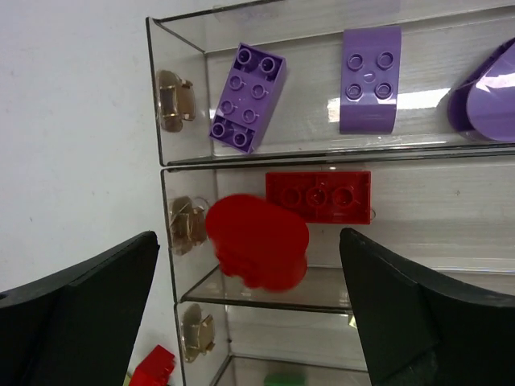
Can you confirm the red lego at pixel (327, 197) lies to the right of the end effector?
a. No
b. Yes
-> b. Yes
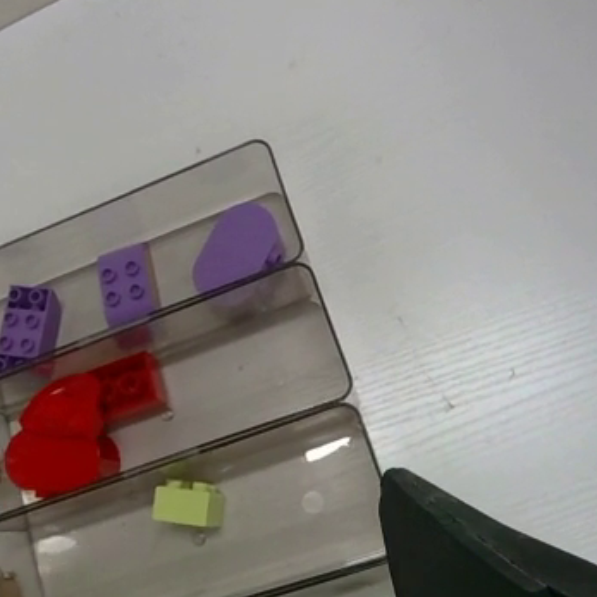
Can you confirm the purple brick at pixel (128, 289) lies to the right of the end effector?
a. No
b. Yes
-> a. No
